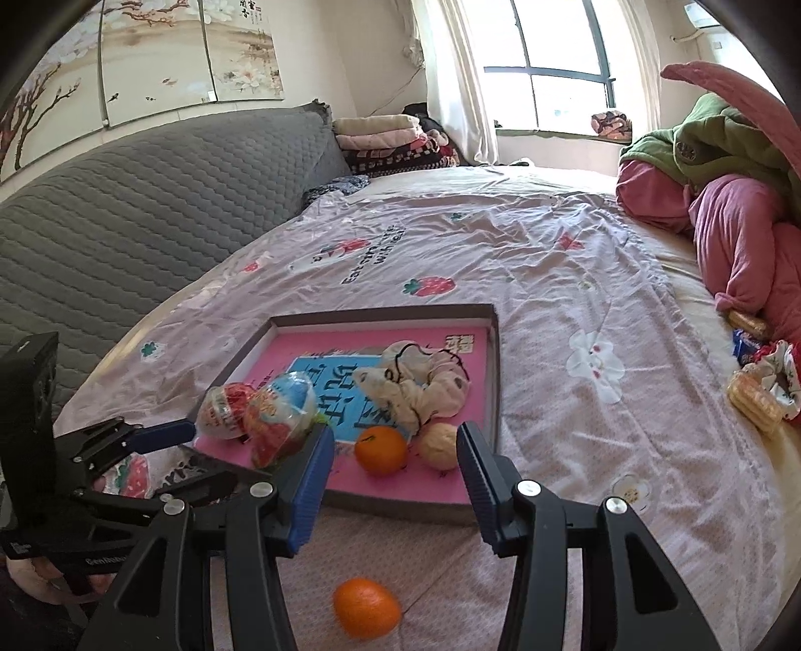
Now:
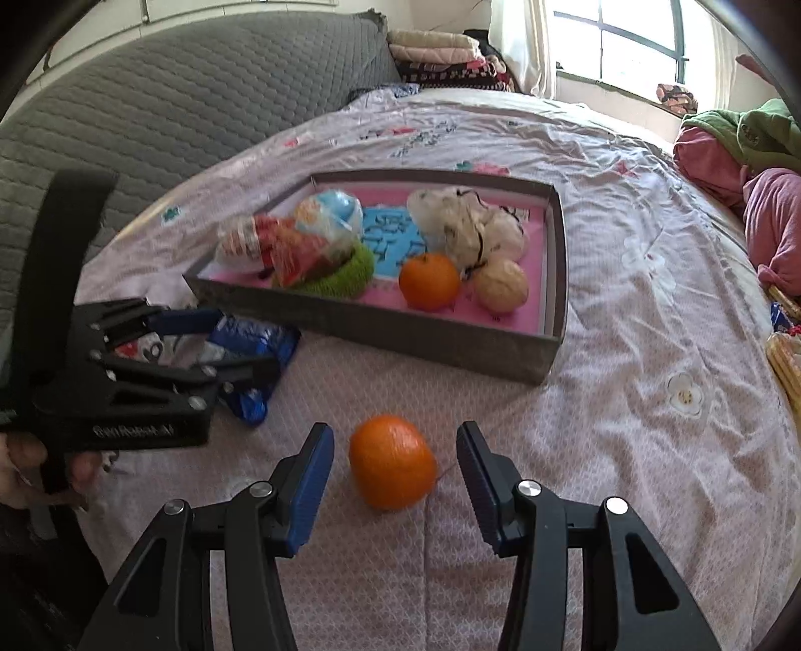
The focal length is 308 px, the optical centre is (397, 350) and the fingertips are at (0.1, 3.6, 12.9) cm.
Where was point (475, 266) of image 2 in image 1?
[418, 434]
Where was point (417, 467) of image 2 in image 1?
[385, 613]
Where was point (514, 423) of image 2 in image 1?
[462, 564]
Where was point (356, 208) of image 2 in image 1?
[308, 391]
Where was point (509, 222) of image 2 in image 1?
[445, 378]
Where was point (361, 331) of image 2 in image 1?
[330, 502]
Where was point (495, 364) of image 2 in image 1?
[444, 516]
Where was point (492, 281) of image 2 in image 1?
[432, 449]
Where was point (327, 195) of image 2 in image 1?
[282, 381]
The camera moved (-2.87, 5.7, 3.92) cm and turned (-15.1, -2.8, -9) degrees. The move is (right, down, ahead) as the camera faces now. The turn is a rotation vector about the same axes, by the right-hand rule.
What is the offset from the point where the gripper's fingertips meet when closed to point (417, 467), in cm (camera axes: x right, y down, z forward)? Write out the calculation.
Same point in image 1: (385, 613)
Lens distortion: too large to triangulate
Depth by eye ≈ 11.0 cm
Right of the camera ≈ 0.8 cm
Down from the camera ≈ 4.4 cm
From the fingertips = (right, down, depth) - fingertips = (0.8, 4.4, 11.0) - (0.1, 3.6, 12.9) = (0.7, 0.8, -1.9) cm
Between the fingers? yes
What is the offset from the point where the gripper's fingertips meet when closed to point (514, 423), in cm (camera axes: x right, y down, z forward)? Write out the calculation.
Same point in image 1: (462, 564)
Lens distortion: significant, but it mostly cancels in the depth
Corrected for the turn = (462, 564) rotated by (15.1, 2.8, 9) degrees = (444, 469)
Shift in x = 444 - 514 = -70 px
Pixels from centre = 444 - 397 = 47 px
Depth = (focal length × move right - pixels from centre × move ahead) / shift = (308 × (-2.87) - 47 × 3.92) / (-70) = (-883.96 - 184.24) / (-70) = -1068.2 / (-70) = 15.3 cm
Right of the camera ≈ 6.3 cm
Down from the camera ≈ 3.9 cm
From the fingertips = (right, down, depth) - fingertips = (6.3, 3.9, 15.3) - (0.1, 3.6, 12.9) = (6.2, 0.3, 2.4) cm
Between the fingers? no
